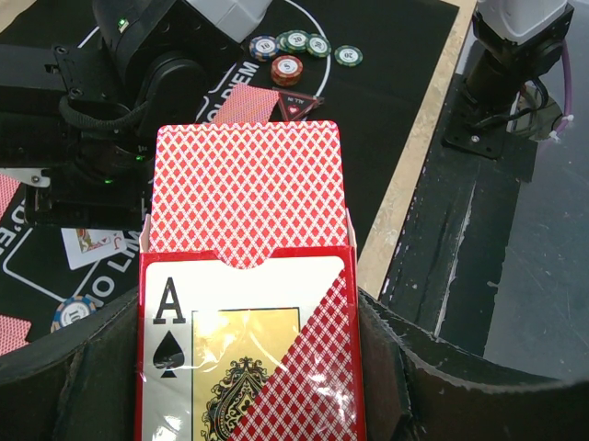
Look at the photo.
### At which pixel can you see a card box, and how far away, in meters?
(281, 367), 0.108 meters

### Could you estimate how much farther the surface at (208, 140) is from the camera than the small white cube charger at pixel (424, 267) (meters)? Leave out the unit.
not in view

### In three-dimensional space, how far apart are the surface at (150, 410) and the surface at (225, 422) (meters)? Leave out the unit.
0.021

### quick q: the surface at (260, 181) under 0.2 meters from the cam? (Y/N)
Y

